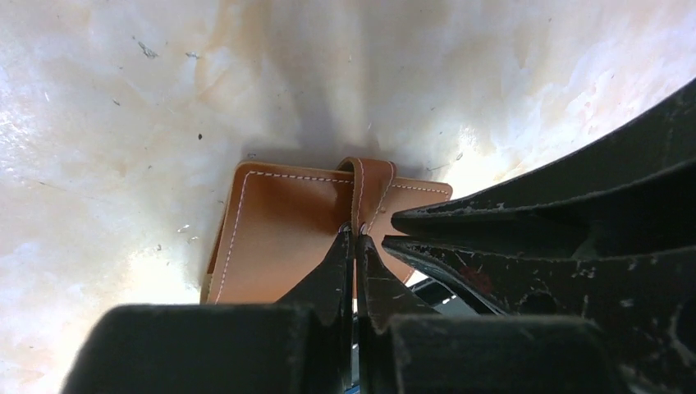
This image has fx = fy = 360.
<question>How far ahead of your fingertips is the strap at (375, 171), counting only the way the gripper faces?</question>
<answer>About 0.8 in</answer>
